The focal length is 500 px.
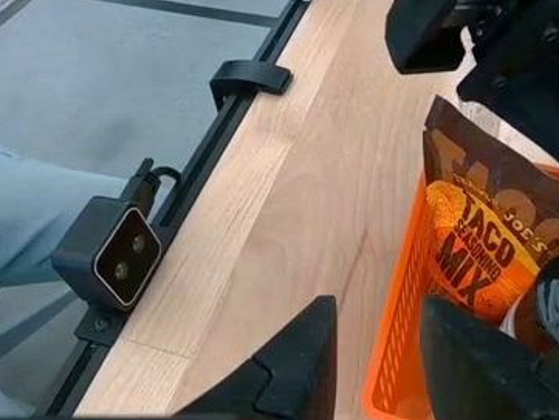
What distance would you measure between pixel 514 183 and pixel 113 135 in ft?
5.342

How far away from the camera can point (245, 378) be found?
67 mm

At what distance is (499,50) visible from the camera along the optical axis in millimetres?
148

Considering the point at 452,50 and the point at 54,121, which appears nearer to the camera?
the point at 452,50

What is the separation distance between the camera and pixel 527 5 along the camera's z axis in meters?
0.140

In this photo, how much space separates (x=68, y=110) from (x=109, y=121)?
0.169m

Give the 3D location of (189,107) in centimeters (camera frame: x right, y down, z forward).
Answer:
(-29.3, -33.9, 171.0)

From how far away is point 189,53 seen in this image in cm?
190.4

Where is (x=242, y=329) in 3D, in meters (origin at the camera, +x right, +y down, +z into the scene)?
(-0.020, 0.066, 0.277)

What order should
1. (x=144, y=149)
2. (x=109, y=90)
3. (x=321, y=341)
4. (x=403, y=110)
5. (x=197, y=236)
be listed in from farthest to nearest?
(x=109, y=90)
(x=144, y=149)
(x=403, y=110)
(x=197, y=236)
(x=321, y=341)

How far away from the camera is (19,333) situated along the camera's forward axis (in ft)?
3.818

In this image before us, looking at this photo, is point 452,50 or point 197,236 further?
point 197,236

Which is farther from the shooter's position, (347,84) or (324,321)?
(347,84)

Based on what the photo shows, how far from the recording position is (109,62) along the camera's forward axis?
1.915 m

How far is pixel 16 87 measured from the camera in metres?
1.875

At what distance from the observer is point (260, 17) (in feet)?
6.593

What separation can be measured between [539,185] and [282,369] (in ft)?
0.433

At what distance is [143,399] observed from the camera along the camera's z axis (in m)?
0.259

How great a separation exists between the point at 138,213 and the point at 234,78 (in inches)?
6.41

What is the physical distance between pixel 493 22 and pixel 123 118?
1.680 metres

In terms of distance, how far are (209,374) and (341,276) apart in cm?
9.1

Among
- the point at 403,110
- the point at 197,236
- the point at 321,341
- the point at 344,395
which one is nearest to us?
the point at 321,341

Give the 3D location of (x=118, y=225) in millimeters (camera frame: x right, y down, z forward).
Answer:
(-82, 8, 265)
